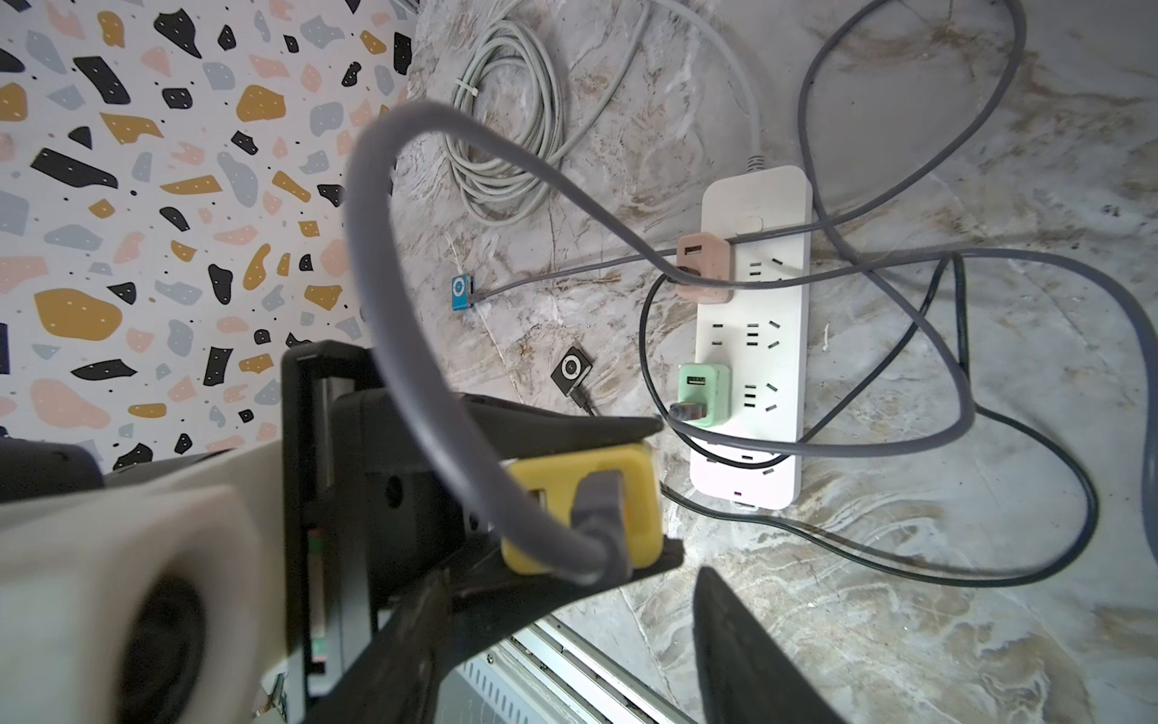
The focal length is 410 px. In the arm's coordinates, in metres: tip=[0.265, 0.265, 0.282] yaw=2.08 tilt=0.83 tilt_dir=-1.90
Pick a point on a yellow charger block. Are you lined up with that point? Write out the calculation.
Yellow charger block: pixel (643, 502)
Going straight down, the gripper lands at: (575, 589)
Error right in the picture: about 0.014 m
Error up in the picture: about 0.019 m
Picture right, in the arm's axes = (cos(yaw), sin(yaw)) = (cos(2.08), sin(2.08)) = (-0.487, 0.873)
Picture up, in the arm's axes = (-sin(yaw), cos(yaw)) = (-0.873, -0.487)
Move = error right * picture right + error up * picture up = 0.014 * (-0.487, 0.873) + 0.019 * (-0.873, -0.487) = (-0.023, 0.003) m
New position = tip + move = (0.265, 0.265) + (-0.023, 0.003) = (0.242, 0.268) m
Distance to move = sqrt((-0.023)^2 + 0.003^2) = 0.023 m
Lined up (within 0.02 m)? 0.023 >= 0.02, so no
